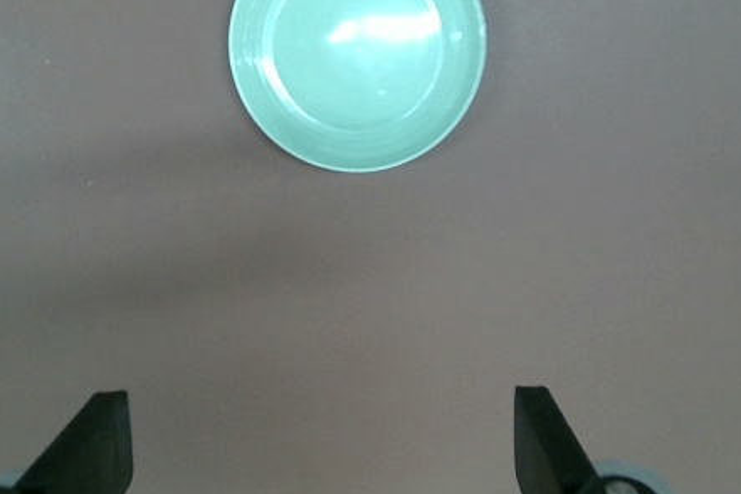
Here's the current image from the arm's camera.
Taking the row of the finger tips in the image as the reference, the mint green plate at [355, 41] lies above it.
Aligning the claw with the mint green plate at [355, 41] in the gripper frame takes 0.006 meters right and 0.114 meters up.
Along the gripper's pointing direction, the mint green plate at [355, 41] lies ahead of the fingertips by 0.370 meters.
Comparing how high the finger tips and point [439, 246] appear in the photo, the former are lower.
